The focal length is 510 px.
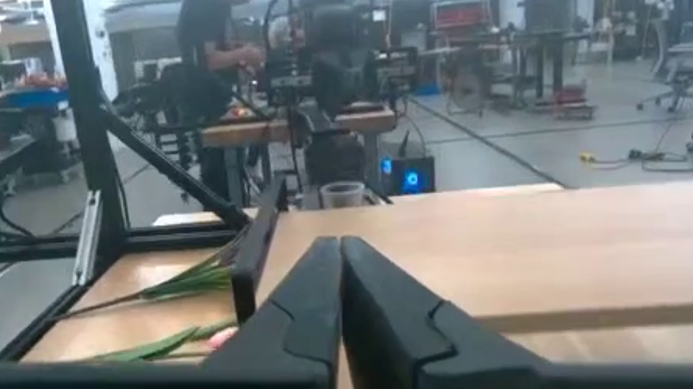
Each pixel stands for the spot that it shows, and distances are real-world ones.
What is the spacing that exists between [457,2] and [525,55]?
0.830 metres

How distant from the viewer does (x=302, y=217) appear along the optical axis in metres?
0.438

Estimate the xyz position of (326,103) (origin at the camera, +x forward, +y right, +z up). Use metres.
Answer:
(0.580, -0.025, 0.106)

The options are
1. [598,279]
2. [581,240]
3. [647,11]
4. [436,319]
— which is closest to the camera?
[436,319]

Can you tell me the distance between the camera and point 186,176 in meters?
0.738

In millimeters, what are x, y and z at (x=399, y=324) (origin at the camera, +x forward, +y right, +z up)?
(69, 7, -17)

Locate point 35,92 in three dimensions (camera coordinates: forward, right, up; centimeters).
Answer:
(359.9, -240.9, 78.8)

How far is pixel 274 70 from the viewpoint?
0.585 m

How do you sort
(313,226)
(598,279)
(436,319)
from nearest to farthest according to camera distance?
(436,319)
(598,279)
(313,226)

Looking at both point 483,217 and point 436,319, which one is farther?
point 483,217

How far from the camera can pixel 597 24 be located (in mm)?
4823

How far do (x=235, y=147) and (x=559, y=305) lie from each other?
1968 millimetres

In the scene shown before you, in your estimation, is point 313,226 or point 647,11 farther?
point 647,11

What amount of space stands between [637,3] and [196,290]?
17.191ft

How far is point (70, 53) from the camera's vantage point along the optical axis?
2.228 ft

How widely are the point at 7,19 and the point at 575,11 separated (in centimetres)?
523.5

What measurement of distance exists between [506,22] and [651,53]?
124.7 centimetres

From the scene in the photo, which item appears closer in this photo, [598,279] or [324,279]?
[324,279]

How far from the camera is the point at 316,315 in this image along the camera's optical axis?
6.9cm

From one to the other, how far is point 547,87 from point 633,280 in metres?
5.104

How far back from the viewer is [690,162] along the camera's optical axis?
3613 mm

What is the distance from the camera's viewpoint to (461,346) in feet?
0.208

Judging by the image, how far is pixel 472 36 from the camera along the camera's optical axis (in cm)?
487.9
